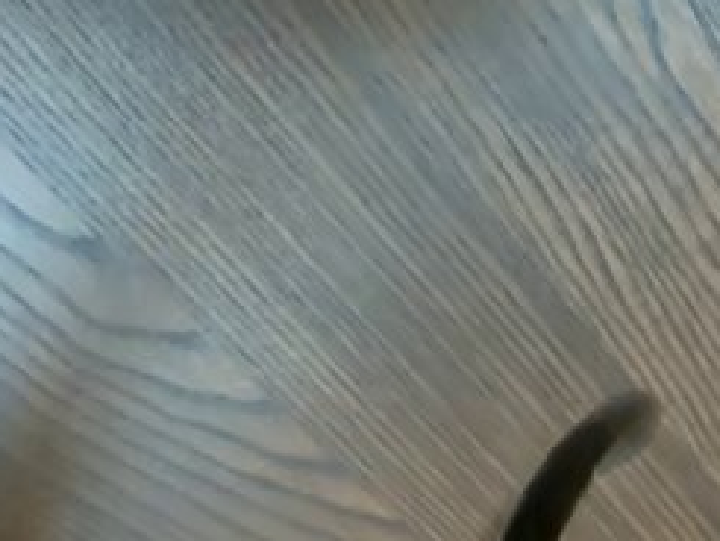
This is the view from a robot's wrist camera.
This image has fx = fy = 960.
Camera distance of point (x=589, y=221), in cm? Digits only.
25.3
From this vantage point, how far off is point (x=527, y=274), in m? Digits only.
0.263
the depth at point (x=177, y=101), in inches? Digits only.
9.8
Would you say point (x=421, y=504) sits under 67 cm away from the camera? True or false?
true
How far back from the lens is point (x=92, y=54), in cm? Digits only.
24.5
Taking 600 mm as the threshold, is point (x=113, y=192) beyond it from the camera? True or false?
false
